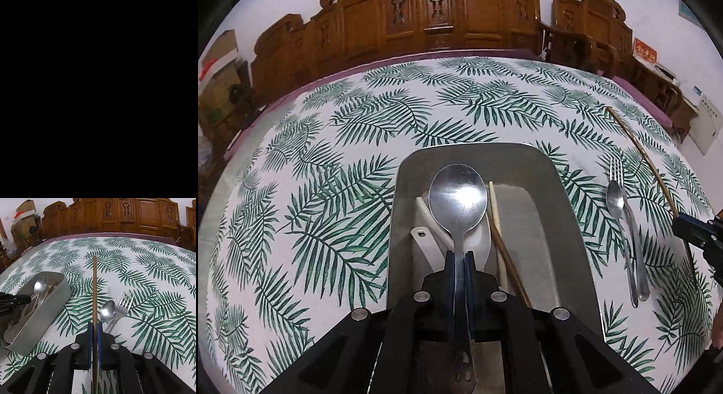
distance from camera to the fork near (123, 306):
21.7 cm
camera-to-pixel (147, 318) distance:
18.7 cm
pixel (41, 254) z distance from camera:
59.5 cm
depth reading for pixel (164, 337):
15.5 cm
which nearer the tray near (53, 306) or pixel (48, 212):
the tray near (53, 306)
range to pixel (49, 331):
19.9 cm
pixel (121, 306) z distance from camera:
21.9 cm
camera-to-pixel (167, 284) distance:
24.1 cm
